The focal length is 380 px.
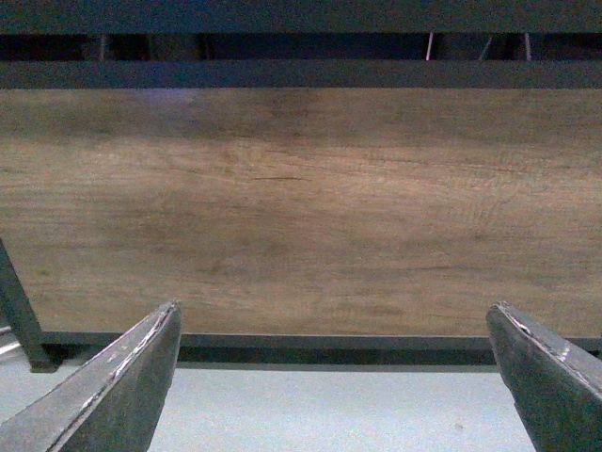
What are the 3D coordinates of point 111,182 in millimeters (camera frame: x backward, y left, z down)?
(-475, 242, -62)

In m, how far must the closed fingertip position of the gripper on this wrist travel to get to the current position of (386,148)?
0.376

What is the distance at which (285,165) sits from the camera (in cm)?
45.9

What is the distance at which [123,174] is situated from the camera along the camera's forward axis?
46.9 cm

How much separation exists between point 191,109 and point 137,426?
401mm

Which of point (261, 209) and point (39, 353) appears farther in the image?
point (39, 353)

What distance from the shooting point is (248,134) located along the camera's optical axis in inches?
17.29

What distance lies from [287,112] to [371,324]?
14.33 inches

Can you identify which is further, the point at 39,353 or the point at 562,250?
the point at 39,353

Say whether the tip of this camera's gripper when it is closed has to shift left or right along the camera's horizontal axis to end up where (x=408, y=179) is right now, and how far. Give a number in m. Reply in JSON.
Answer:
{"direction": "right", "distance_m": 0.126}

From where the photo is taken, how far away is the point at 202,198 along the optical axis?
48.6 centimetres

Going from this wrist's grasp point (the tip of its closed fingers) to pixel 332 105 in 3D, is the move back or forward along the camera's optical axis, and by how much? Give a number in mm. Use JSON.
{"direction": "forward", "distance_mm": 319}

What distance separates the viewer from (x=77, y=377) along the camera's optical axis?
0.229 ft

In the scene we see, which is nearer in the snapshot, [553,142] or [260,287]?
[553,142]

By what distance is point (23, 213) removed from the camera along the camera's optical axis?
50.0cm

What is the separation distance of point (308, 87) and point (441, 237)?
26.8cm

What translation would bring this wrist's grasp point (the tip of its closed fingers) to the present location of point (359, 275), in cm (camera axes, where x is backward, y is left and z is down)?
(-44.9, -7.8, 4.3)

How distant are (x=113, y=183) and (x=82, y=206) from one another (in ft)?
0.200

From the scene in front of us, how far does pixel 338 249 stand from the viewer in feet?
1.722

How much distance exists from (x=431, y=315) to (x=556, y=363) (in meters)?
0.549

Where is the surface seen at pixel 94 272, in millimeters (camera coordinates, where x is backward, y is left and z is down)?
(-553, 307, 63)

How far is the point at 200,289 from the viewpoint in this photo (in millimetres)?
570

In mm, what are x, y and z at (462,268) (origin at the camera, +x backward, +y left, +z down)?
(-539, -232, 55)

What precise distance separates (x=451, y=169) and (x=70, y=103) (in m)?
0.454

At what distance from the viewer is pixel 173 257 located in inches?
21.12
